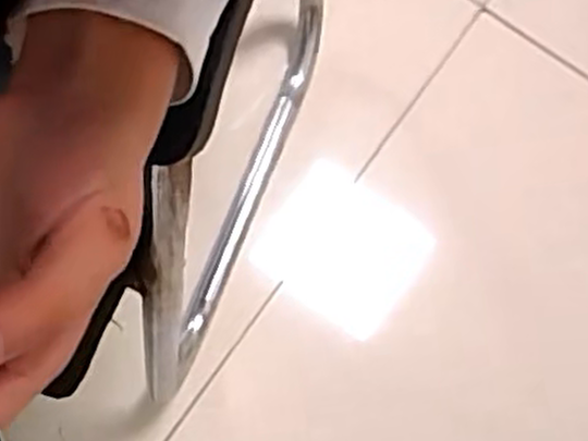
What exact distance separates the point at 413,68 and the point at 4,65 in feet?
2.689

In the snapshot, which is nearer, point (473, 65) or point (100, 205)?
point (100, 205)

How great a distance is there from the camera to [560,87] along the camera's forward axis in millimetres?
1456

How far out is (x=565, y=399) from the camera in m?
1.433

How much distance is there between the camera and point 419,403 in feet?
5.479

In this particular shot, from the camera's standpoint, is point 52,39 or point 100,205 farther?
point 52,39

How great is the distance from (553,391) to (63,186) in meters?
1.346

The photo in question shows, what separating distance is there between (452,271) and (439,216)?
0.141m

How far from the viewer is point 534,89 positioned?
4.852ft

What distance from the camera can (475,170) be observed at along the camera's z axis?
61.26 inches

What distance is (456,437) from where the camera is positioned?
5.261ft

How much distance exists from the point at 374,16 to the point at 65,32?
88.8cm

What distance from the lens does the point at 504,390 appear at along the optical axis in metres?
1.520

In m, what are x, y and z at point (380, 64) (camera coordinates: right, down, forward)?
(0.107, -0.194, 1.115)

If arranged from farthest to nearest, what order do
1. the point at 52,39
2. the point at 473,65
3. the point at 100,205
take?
the point at 473,65
the point at 52,39
the point at 100,205

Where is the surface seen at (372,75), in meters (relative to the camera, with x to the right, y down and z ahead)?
(0.098, -0.181, 1.119)

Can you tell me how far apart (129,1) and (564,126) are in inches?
51.76

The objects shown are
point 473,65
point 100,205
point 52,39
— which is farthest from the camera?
point 473,65

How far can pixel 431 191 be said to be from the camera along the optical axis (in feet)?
5.242

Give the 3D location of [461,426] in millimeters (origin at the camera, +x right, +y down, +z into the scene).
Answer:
(310, 385, 1594)

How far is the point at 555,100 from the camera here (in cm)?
148.2

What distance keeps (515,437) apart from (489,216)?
15.48 inches
